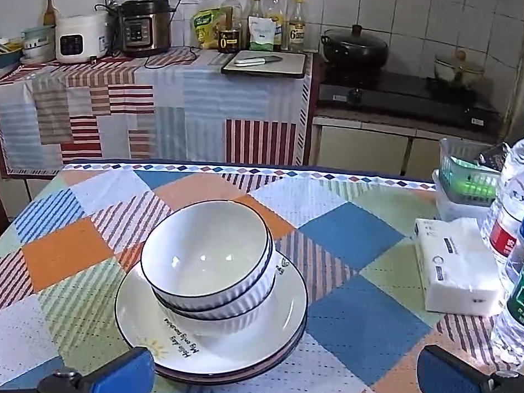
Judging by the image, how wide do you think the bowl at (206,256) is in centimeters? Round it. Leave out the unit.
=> 11
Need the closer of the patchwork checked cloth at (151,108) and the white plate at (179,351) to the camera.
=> white plate
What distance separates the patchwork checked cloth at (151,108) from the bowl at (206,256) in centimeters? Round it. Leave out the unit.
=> 120
